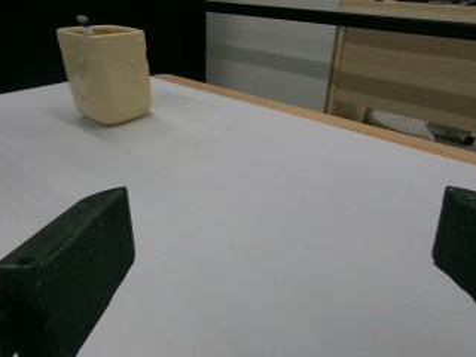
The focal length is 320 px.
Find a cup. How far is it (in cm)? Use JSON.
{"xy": [106, 63], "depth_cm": 37.5}
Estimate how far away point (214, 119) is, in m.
0.454
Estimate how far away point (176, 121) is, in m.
0.444
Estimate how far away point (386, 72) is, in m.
1.367
